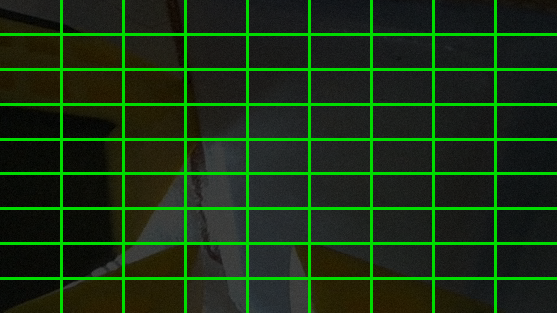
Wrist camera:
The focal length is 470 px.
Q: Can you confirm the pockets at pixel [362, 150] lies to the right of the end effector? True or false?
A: true
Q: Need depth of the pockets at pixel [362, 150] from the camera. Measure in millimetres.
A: Its depth is about 82 millimetres.
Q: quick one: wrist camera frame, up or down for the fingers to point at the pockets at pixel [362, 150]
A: In the picture, up.
